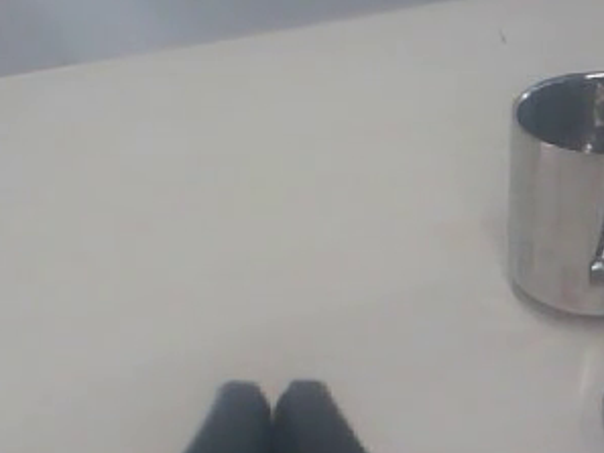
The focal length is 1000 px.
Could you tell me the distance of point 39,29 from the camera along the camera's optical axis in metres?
0.768

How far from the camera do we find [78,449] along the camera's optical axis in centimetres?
38.3

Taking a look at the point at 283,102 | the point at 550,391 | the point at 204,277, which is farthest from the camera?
the point at 283,102

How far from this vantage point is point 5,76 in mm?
751

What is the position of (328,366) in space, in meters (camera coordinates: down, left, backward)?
(0.056, -0.011, -0.404)

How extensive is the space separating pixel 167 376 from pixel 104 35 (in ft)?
1.431

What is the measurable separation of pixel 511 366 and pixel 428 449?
53 mm

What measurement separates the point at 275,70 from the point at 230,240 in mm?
194

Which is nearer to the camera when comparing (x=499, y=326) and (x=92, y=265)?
(x=499, y=326)

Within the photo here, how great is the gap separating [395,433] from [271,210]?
16.5cm

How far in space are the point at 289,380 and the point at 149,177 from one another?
0.628 feet

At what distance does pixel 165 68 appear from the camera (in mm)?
669

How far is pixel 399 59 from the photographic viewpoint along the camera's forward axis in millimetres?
634

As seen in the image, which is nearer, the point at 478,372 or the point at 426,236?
the point at 478,372

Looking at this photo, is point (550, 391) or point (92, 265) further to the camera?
point (92, 265)

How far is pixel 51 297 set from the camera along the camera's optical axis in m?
0.465

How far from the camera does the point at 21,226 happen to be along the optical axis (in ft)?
1.707

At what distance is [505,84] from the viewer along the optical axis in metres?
0.593

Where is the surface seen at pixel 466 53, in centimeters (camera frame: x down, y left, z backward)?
(-10.9, -10.4, -63.3)

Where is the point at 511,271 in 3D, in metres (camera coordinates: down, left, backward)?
(0.019, -0.089, -0.427)

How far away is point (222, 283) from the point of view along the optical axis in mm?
457

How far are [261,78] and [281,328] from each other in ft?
0.825

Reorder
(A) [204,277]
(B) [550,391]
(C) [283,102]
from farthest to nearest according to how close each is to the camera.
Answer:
(C) [283,102], (A) [204,277], (B) [550,391]
